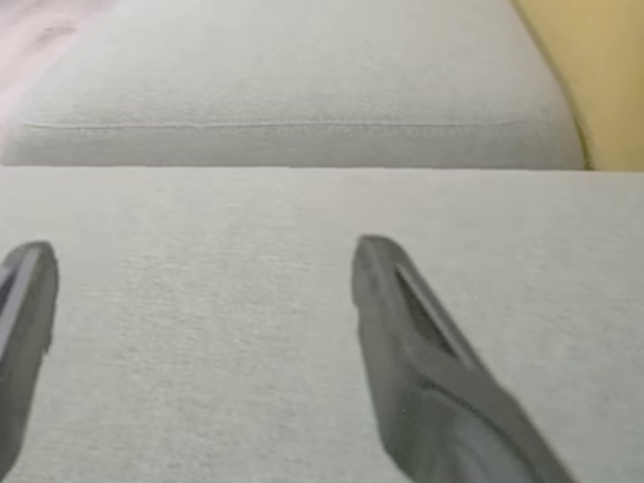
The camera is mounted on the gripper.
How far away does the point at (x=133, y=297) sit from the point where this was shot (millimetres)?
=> ~359mm
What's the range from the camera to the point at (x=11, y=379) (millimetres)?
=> ~81mm
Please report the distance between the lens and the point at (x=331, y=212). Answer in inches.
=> ~17.1in
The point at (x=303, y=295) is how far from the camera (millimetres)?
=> ~358mm
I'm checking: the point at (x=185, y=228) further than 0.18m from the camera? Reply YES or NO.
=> YES
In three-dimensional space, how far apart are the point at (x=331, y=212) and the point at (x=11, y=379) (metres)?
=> ~0.359m
